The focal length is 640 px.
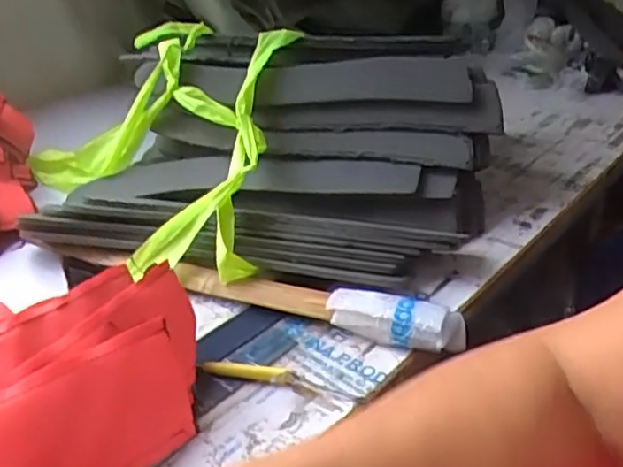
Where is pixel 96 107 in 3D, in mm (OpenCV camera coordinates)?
(-420, -247, 1253)

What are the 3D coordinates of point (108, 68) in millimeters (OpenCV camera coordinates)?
(-372, -303, 1173)

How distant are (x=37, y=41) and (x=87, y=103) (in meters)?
0.144

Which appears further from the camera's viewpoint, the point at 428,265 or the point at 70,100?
the point at 70,100

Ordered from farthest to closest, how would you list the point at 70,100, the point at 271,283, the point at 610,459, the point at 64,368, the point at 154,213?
1. the point at 70,100
2. the point at 154,213
3. the point at 271,283
4. the point at 64,368
5. the point at 610,459

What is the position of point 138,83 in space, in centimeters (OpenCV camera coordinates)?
(-21.9, -19.0, 80.9)

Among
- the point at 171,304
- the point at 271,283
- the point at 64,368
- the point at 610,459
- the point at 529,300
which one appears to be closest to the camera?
the point at 610,459

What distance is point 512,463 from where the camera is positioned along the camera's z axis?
29.2cm

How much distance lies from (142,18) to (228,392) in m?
0.838

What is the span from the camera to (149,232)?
67.7cm

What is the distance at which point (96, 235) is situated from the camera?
67.8 cm

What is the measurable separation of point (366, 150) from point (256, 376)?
1.036 feet

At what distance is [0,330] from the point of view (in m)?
0.444

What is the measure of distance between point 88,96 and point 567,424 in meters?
1.134

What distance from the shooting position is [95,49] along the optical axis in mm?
1143

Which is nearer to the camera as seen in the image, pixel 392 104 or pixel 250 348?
pixel 250 348

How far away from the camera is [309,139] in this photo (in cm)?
74.7

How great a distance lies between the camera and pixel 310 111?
74.9cm

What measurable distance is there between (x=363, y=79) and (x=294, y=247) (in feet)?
0.876

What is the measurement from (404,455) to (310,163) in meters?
0.485

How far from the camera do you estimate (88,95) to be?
1.226 m

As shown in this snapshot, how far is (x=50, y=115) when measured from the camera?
1.256 meters
